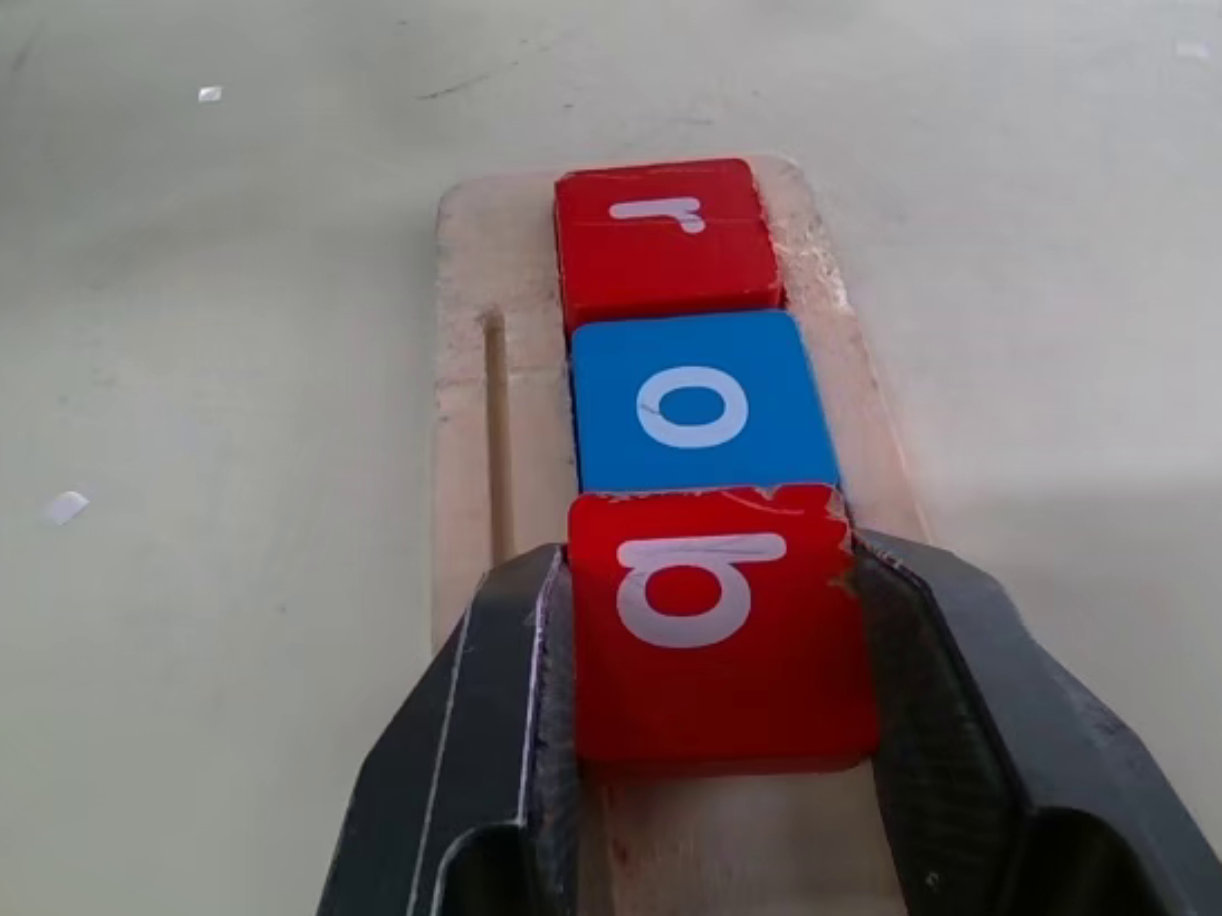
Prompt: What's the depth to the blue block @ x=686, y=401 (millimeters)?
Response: Maybe 108 millimeters.

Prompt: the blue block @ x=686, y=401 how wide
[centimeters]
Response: I'd put it at 3 centimeters.

